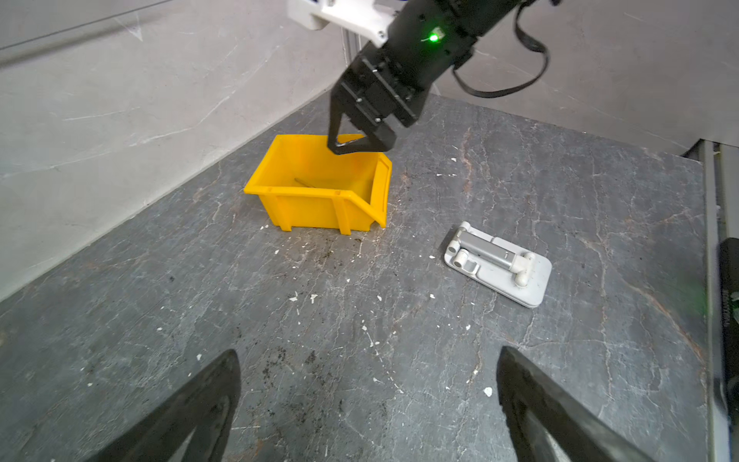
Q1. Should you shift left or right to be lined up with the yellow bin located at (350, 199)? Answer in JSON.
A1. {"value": "left"}

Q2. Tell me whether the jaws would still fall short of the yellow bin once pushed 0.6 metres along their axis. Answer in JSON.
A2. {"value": false}

